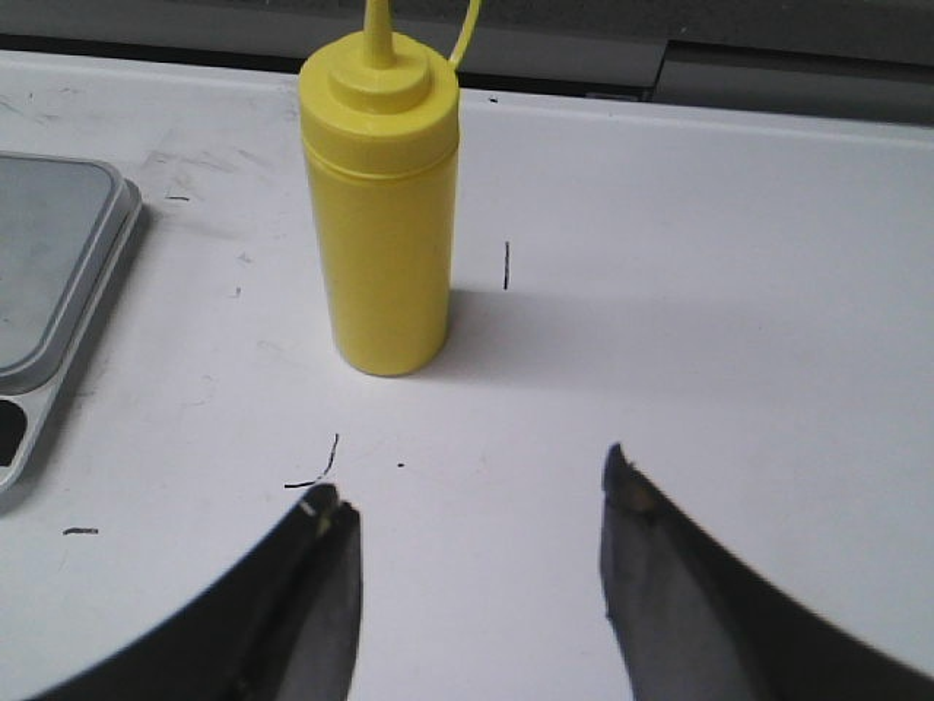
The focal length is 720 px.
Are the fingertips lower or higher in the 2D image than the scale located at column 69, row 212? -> Lower
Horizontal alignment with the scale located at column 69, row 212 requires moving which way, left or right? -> Left
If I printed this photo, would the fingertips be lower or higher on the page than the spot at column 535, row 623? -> Higher
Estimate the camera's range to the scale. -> 38.7cm
